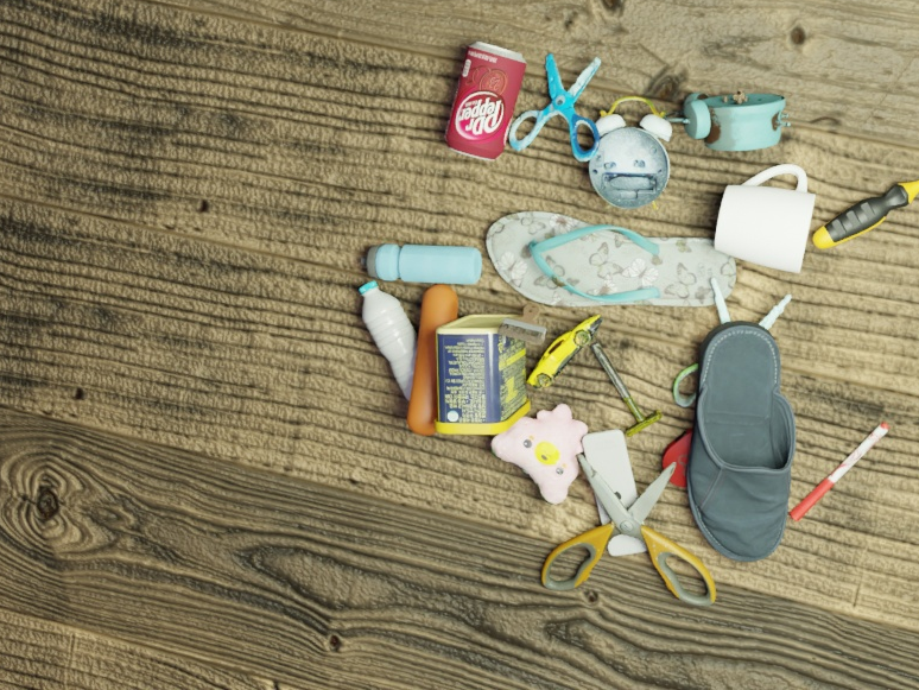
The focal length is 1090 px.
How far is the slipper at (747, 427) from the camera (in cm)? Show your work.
Edge pixels: (754, 323), (733, 559)
Real span across the line of sight ≈ 24.2 cm
Apparent span = sqrt((754 - 733)^2 + (559 - 323)^2) = 237 px
Depth = focal length * real span / apparent span = 1090 * 24.2 / 237 = 111.3 cm
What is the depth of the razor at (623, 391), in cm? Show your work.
Edge pixels: (597, 341), (634, 435)
Real span across the line of sight ≈ 10.8 cm
Apparent span = sqrt((634 - 597)^2 + (435 - 341)^2) = 101 px
Depth = focal length * real span / apparent span = 1090 * 10.8 / 101 = 116.6 cm
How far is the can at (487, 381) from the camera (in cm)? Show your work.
Edge pixels: (482, 314), (482, 434)
Real span across the line of sight ≈ 12.5 cm
Apparent span = 434 - 314 = 120 px
Depth = focal length * real span / apparent span = 1090 * 12.5 / 120 = 113.5 cm
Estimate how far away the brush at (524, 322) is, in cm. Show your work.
Edge pixels: (498, 330), (546, 330)
Real span across the line of sight ≈ 5.0 cm
Apparent span = 546 - 498 = 48 px
Depth = focal length * real span / apparent span = 1090 * 5.0 / 48 = 113.5 cm
